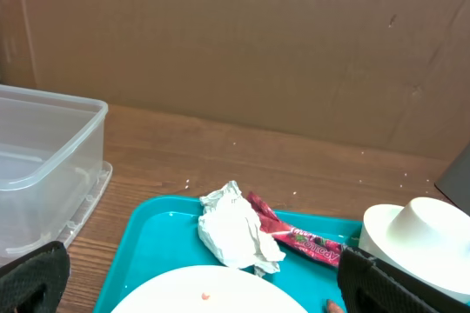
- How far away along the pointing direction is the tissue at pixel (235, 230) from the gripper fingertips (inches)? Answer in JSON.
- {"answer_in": 6.3}
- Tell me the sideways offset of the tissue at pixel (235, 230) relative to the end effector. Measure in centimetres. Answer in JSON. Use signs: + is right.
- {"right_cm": 3.2}
